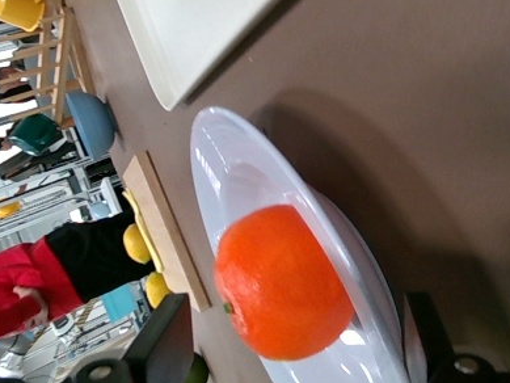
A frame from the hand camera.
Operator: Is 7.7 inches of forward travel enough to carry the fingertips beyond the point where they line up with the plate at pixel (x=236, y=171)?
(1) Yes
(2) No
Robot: 1
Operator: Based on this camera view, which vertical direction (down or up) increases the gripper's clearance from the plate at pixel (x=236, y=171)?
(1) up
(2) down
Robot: 2
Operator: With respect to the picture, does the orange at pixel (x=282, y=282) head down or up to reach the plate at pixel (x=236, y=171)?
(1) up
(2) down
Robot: 1
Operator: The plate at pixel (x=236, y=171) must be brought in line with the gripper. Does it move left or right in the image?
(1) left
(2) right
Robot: 2
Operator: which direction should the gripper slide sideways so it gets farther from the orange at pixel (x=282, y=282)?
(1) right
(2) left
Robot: 1
